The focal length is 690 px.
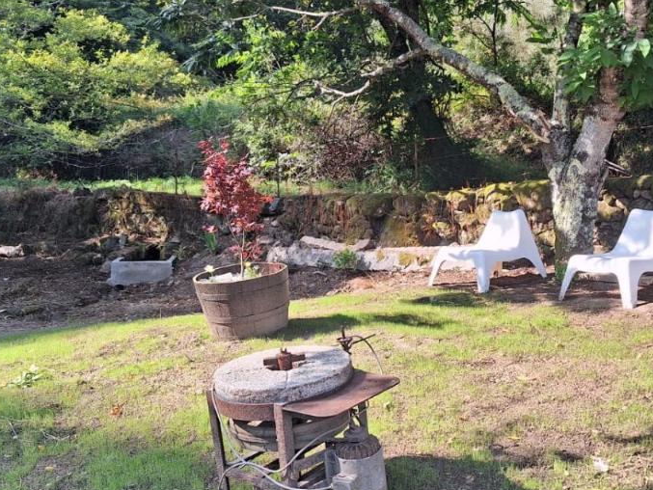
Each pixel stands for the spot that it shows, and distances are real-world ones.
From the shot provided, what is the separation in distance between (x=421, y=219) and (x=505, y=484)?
20.1 ft

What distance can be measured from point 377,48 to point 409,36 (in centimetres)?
229

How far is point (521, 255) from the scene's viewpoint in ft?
22.0

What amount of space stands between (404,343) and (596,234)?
3554mm

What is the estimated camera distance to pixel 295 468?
285cm

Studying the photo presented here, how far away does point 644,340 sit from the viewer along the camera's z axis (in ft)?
15.2

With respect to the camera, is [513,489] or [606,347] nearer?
[513,489]

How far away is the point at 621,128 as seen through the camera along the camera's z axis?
8.26 metres

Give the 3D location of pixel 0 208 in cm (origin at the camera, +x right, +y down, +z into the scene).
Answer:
(-654, -72, 1507)

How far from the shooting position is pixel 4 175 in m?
16.2

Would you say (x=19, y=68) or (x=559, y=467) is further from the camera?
(x=19, y=68)

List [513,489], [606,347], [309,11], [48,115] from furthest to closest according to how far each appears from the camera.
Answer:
[48,115] → [309,11] → [606,347] → [513,489]

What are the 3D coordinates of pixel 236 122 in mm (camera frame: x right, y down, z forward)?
(-1263, -1765, 10343)

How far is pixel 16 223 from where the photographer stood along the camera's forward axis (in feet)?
48.4

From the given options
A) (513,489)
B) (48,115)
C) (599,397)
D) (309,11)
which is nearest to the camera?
(513,489)

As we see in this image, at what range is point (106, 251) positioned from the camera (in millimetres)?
11909

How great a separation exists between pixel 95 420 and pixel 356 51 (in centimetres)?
688

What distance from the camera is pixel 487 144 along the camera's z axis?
436 inches

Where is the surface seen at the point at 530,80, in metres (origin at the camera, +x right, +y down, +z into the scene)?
(3.15, -2.54, 10.44)

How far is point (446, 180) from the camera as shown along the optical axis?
9.70m

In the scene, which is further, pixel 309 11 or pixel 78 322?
pixel 309 11

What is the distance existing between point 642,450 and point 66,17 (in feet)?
37.4

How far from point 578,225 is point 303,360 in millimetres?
4250
